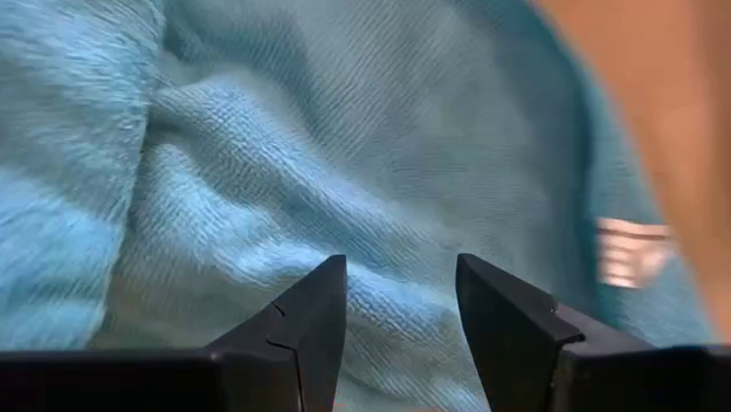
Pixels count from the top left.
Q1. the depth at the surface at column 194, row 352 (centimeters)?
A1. 3.7

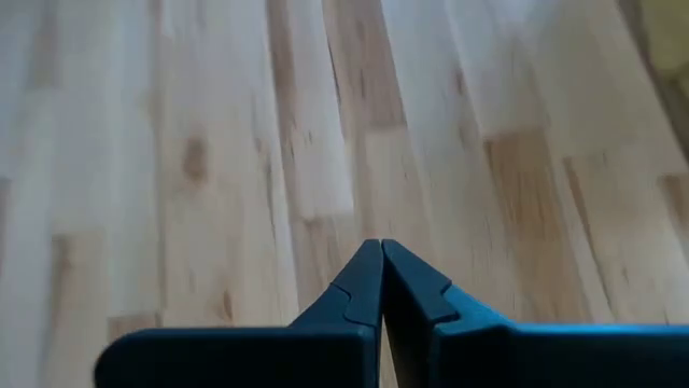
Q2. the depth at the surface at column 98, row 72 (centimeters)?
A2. 28.0

